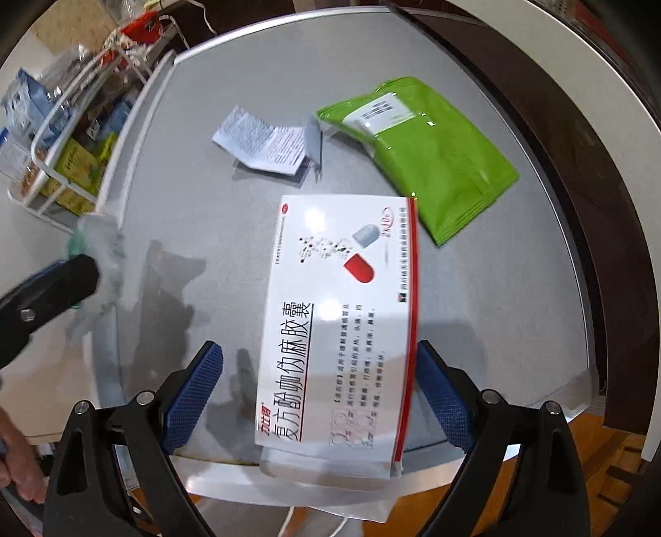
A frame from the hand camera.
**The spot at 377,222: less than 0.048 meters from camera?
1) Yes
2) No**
2

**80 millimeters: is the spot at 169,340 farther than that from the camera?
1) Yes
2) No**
1

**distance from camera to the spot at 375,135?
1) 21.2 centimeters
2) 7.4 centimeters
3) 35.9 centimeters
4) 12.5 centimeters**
4

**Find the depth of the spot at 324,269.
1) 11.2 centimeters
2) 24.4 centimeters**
1

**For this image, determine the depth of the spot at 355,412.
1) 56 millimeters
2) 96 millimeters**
2

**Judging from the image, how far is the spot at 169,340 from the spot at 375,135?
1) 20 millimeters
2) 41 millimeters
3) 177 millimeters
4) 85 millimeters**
3

